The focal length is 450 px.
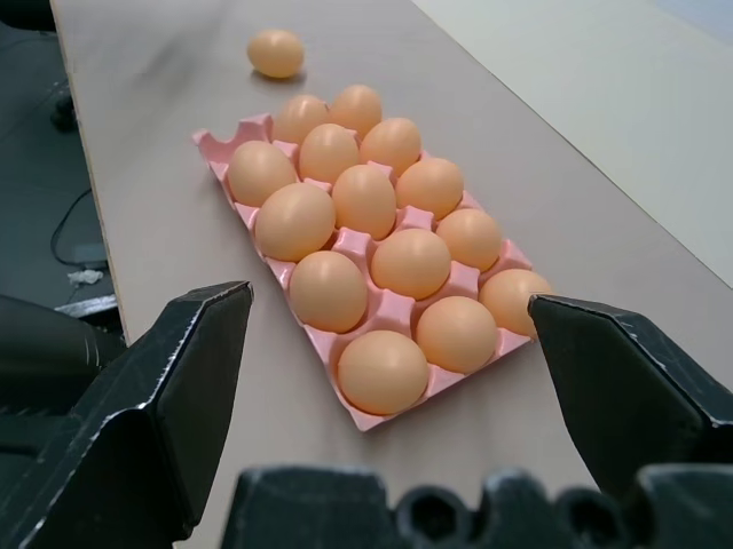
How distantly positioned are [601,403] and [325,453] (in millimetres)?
165

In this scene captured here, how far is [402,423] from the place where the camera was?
229 mm

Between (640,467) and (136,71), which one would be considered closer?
(640,467)

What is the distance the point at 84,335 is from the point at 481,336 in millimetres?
414

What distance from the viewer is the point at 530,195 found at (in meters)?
0.351

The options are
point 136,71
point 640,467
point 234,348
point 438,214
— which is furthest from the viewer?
point 136,71

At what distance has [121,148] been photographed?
0.334m

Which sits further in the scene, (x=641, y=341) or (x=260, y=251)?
(x=260, y=251)

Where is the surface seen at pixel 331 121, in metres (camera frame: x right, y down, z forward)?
(-0.021, -0.111, 0.329)

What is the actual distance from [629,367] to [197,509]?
0.069m

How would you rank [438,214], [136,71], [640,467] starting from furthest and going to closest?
[136,71]
[438,214]
[640,467]

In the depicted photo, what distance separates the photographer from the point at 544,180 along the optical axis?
365 mm

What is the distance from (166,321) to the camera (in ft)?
0.230

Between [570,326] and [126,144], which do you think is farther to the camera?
[126,144]

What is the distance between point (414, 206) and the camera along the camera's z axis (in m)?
0.282

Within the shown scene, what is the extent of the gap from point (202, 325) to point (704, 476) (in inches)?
2.70

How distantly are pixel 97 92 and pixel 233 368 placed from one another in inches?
15.19

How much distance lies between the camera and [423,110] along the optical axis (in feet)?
1.339

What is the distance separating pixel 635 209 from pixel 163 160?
1.193ft

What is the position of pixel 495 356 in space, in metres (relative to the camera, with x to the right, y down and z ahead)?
(0.068, 0.042, 0.227)

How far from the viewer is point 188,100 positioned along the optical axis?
14.93 inches

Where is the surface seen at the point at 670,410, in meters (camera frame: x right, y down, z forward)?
(0.043, 0.019, 0.062)

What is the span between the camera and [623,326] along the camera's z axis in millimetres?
72
